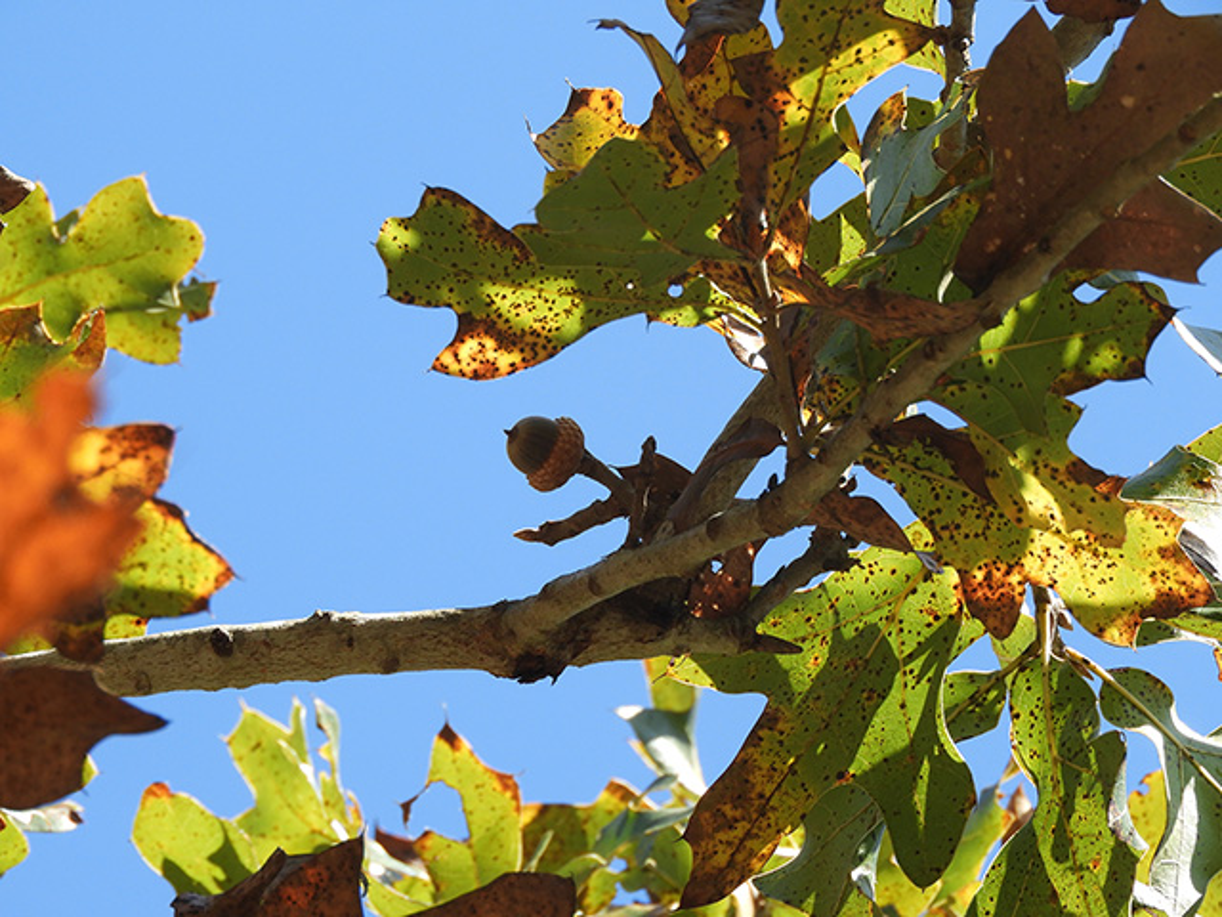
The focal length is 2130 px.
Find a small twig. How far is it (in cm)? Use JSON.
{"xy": [779, 360], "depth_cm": 36.6}
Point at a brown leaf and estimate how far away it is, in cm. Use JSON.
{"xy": [884, 308], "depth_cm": 33.4}
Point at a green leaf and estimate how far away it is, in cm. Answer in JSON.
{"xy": [842, 723], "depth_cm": 40.8}
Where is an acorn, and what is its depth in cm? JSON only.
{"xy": [547, 449], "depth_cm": 39.9}
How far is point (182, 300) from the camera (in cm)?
43.1
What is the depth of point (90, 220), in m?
0.412
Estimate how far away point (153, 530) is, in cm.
32.2
